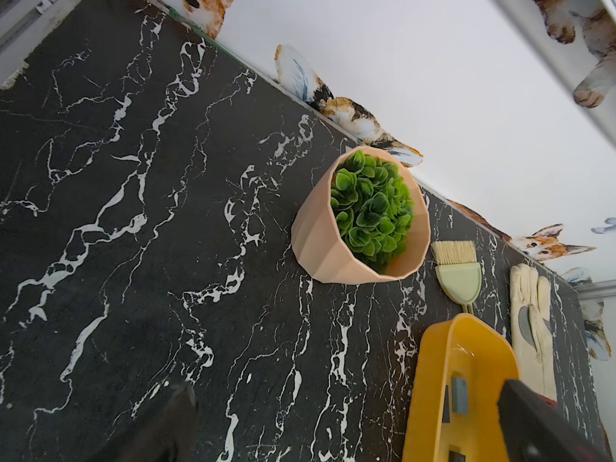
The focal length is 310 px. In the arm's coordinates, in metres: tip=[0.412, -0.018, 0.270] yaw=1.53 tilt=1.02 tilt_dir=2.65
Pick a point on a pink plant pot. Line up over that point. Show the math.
Pink plant pot: at (324, 255)
Going straight down, the gripper lands at: (189, 377)
Error right in the picture ≈ 0.090 m
Error up in the picture ≈ 0.104 m
Picture right, in the arm's axes = (cos(yaw), sin(yaw)) = (cos(1.53), sin(1.53)) = (0.041, 0.999)
Picture up, in the arm's axes = (-sin(yaw), cos(yaw)) = (-0.999, 0.041)
Move = error right × picture right + error up × picture up = 0.090 × (0.041, 0.999) + 0.104 × (-0.999, 0.041) = (-0.100, 0.094) m
New position = tip + move = (0.412, -0.018) + (-0.100, 0.094) = (0.312, 0.076) m
Distance to move = √((-0.100)² + 0.094²) = 0.137 m
Lined up already (within 0.02 m)? 0.137 ≥ 0.02, so no
